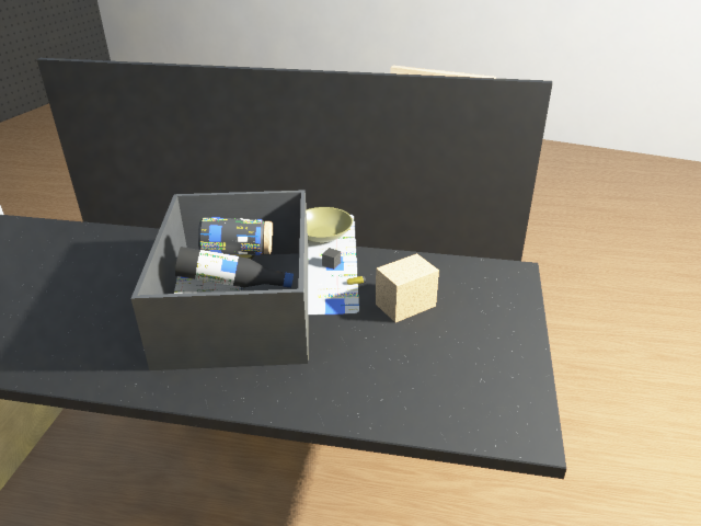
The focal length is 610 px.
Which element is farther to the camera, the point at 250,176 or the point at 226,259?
the point at 250,176

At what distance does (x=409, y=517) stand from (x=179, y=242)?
0.989m

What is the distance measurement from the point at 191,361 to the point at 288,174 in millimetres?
843

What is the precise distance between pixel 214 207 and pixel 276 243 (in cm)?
17.1

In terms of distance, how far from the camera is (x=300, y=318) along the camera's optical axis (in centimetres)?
109.8

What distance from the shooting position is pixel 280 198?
1399mm

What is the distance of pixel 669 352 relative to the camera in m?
2.254

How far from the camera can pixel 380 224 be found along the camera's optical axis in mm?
1877

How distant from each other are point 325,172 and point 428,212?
332mm

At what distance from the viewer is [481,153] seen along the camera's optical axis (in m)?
1.695

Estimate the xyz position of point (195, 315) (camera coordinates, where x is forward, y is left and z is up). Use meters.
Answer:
(1.081, 0.277, -0.093)

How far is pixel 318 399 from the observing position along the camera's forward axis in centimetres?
108.2

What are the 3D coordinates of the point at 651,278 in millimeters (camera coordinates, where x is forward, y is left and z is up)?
(2652, -1317, -70)

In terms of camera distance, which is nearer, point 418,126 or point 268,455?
point 418,126

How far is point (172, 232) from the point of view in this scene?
1.323 meters

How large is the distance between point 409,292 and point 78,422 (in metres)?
1.345

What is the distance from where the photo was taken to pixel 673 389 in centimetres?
209.4

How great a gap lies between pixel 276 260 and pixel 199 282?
0.252 meters

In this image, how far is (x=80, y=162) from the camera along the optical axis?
76.94 inches

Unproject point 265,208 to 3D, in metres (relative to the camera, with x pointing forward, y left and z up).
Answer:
(1.410, 0.198, 0.126)

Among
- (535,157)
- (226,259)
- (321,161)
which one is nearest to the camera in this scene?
(226,259)

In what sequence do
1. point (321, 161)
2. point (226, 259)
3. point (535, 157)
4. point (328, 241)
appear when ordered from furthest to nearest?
point (321, 161)
point (535, 157)
point (328, 241)
point (226, 259)
